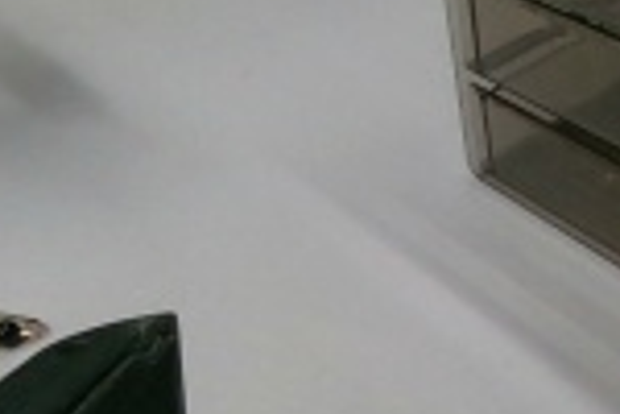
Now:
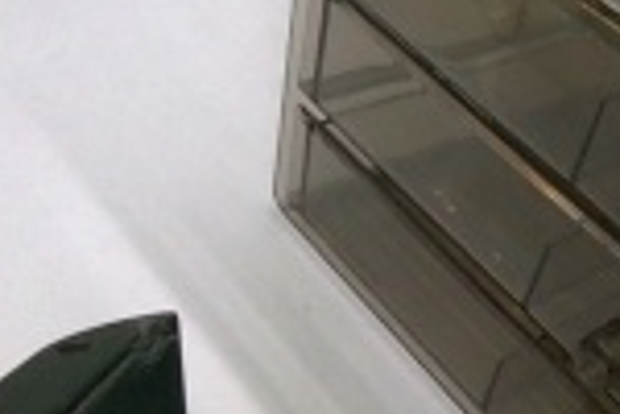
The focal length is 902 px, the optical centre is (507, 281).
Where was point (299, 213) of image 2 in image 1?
[493, 175]
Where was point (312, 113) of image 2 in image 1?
[482, 86]
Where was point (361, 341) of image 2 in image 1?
[564, 260]
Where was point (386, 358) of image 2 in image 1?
[588, 268]
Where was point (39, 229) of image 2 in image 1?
[301, 235]
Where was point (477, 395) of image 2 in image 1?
out of view
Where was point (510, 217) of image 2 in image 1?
out of view
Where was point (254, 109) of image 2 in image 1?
[441, 111]
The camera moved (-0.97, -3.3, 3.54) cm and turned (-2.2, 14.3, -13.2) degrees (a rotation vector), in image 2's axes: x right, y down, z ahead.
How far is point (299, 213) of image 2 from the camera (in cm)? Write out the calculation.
Match in image 1: (493, 175)
Lens distortion: small
Corrected for the turn = (493, 175) rotated by (2.2, -14.3, 13.2) degrees = (294, 109)
Parallax in y = 109 - 213 = -104 px
Pixels from centre = 109 - 281 = -172 px
Depth = (focal length * move down - pixels from centre * move ahead) / parallax = (902 * (-3.3) - (-172) * 3.54) / (-104) = (-2976.6 - (-608.88)) / (-104) = -2367.72 / (-104) = 22.8 cm
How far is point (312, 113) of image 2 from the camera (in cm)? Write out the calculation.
Match in image 1: (482, 86)
Lens distortion: small
Corrected for the turn = (482, 86) rotated by (2.2, -14.3, 13.2) degrees = (303, 15)
Parallax in y = 15 - 113 = -98 px
Pixels from centre = 15 - 281 = -266 px
Depth = (focal length * move down - pixels from centre * move ahead) / parallax = (902 * (-3.3) - (-266) * 3.54) / (-98) = (-2976.6 - (-941.64)) / (-98) = -2034.96 / (-98) = 20.8 cm
